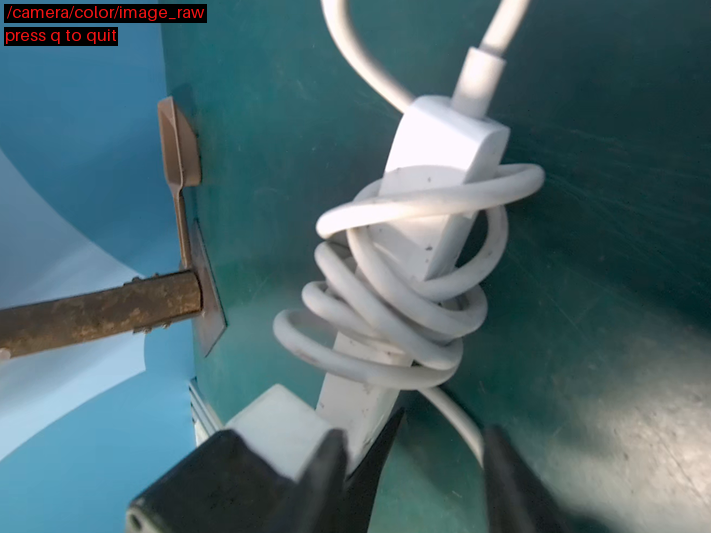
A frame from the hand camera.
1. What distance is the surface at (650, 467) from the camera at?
~11.2 cm
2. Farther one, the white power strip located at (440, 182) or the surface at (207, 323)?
The surface at (207, 323)
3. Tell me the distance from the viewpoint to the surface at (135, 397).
~67.8 cm
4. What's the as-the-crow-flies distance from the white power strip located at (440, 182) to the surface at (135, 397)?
~72.9 cm
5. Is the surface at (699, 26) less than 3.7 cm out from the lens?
No
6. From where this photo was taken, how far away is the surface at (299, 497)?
~8.1 cm
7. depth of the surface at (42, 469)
~63.6 cm
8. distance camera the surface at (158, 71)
~57.2 cm
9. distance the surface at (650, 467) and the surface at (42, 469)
~79.8 cm
